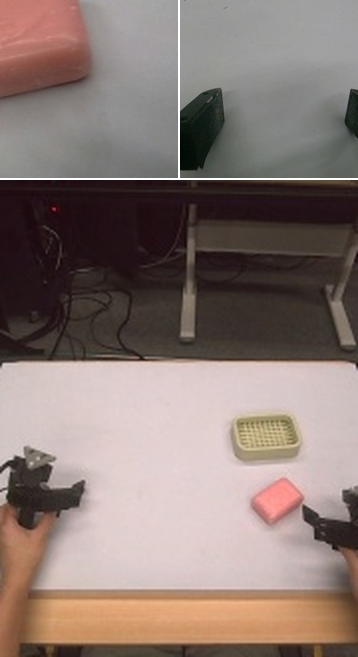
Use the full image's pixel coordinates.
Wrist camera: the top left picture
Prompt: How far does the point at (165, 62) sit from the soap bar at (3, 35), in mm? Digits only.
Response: 77

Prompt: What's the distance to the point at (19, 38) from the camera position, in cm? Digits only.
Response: 13.2

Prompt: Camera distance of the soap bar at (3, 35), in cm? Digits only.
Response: 13.3

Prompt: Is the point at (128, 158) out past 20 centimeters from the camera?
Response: no

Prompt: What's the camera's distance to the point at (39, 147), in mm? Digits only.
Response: 137

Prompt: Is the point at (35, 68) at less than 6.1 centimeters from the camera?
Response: no

